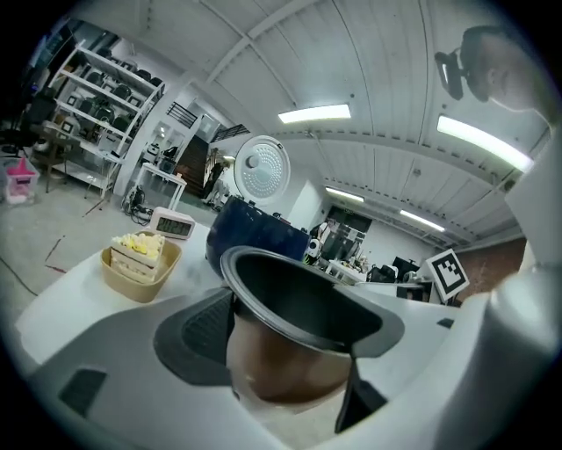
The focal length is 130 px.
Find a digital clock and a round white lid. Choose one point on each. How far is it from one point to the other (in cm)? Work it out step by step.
Digital clock: at (167, 222), depth ≈ 32.6 cm
Round white lid: at (262, 168), depth ≈ 48.5 cm
Difference in the image plane ≈ 34.2 cm
Depth difference = 48.5 − 32.6 = 15.9 cm
Total distance = √(difference in the image plane² + depth difference²) = √(34.2² + 15.9²) = 37.7 cm
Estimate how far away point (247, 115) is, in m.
2.653
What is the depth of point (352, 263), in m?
2.719
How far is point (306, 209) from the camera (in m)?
4.389
